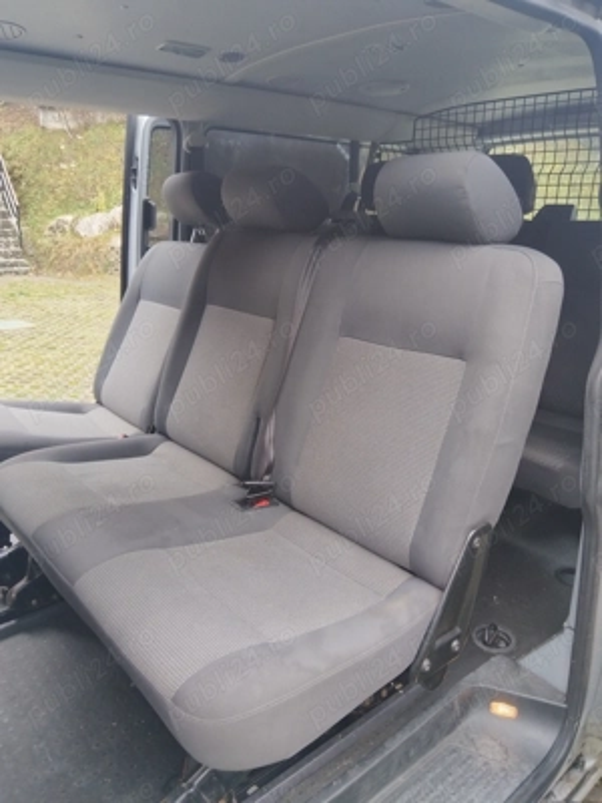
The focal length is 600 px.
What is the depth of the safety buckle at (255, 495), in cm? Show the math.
Endpoints: (237, 502), (277, 502)
Actual size ≈ 8.7 cm
Size in pixels = 277 - 237 = 40 px
Depth = focal length · actual size / size in pixels = 600 · 8.7 / 40 = 130.5 cm
